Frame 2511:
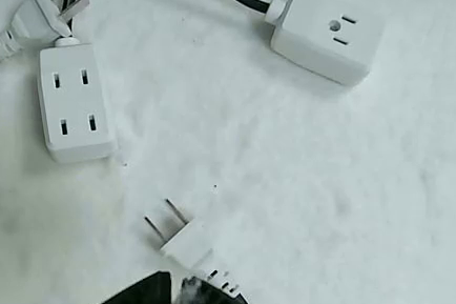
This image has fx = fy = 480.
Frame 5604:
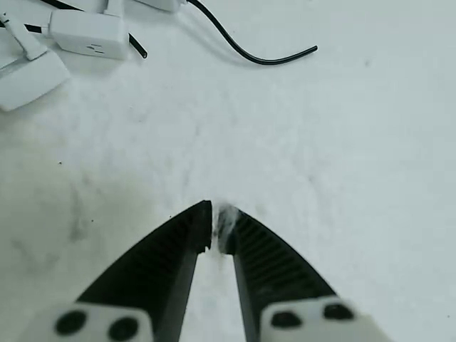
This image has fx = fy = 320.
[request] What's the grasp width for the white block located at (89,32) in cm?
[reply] 3 centimeters.
